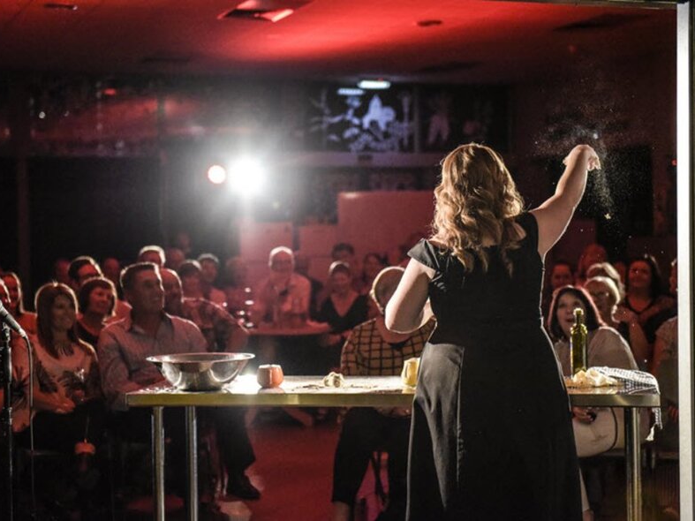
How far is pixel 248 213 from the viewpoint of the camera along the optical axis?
1223 centimetres

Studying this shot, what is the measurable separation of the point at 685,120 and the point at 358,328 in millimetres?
2126

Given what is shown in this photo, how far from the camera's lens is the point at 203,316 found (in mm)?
7383

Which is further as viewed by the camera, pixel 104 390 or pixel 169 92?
pixel 169 92

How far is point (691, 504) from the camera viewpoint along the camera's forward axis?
158 inches

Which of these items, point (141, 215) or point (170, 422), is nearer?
point (170, 422)

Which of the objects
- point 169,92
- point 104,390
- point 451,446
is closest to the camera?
point 451,446

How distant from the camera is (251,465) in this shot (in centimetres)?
704

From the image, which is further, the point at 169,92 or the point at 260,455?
the point at 169,92

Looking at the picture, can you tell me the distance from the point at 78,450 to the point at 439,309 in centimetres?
263

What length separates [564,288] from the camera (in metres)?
5.42

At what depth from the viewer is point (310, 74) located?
11.6 meters

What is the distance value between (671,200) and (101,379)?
3049 mm

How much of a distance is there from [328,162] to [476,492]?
29.5 ft

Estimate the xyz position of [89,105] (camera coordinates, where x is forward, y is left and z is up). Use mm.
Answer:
(11275, 2742, 1648)

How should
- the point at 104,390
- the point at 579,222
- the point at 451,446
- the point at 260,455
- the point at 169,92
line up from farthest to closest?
the point at 169,92 → the point at 260,455 → the point at 104,390 → the point at 579,222 → the point at 451,446

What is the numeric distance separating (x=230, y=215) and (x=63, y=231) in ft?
6.16

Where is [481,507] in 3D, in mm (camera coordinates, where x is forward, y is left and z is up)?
(3517, -445, -819)

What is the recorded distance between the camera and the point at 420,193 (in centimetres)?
1227

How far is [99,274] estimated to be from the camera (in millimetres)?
7786

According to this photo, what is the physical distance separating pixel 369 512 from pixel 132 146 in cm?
703

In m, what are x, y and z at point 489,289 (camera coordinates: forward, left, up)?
(3.52, -0.47, -0.10)

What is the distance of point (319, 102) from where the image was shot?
1219 cm
